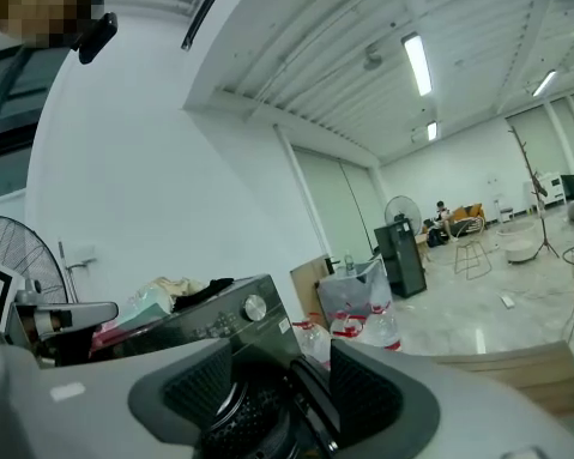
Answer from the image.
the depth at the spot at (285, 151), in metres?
That's 2.125 metres.
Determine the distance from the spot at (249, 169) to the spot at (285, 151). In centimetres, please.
Somewhere around 69.4 centimetres.
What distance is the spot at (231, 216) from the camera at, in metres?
I'd say 1.352 metres.
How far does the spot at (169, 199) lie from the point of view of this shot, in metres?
It's roughly 1.065 metres from the lens.
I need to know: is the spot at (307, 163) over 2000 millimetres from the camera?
Yes
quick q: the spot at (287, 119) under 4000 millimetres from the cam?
Yes
